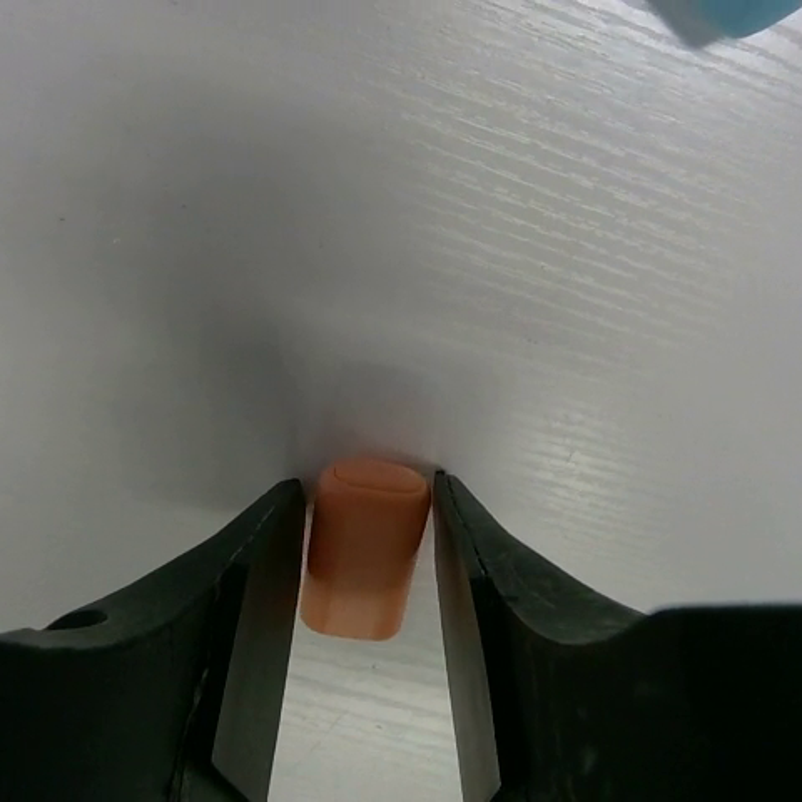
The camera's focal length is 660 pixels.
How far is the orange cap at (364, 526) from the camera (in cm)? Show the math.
Physical size ≈ 4.1 cm
Edges: (347, 639), (375, 457)
Apparent size = √((375 − 347)² + (639 − 457)²) = 184 px
Distance from the camera = focal length × physical size ÷ apparent size = 660 × 4.1 ÷ 184 = 14.7 cm
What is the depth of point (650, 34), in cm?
11.3
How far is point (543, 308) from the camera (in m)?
0.133
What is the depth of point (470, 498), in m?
0.129
